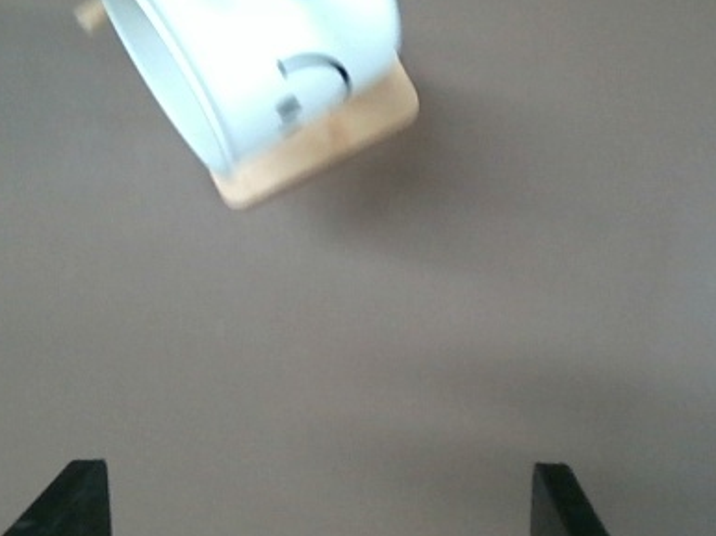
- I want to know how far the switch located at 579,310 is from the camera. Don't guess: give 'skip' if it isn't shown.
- skip
- Where in the image do you see the cup, and how far from the camera (in meters)? Don't guess: give 'skip' if it isn't shown.
- 264,28, 0.239 m
